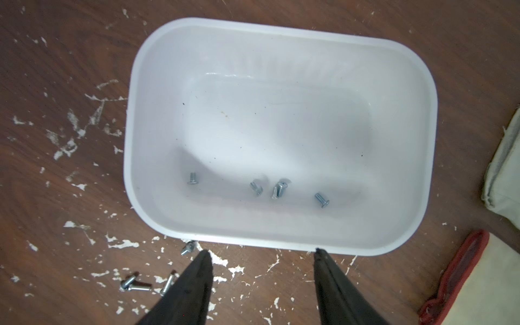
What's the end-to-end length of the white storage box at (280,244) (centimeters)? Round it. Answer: 24 centimeters
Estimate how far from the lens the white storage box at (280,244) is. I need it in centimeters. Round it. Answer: 15 centimeters
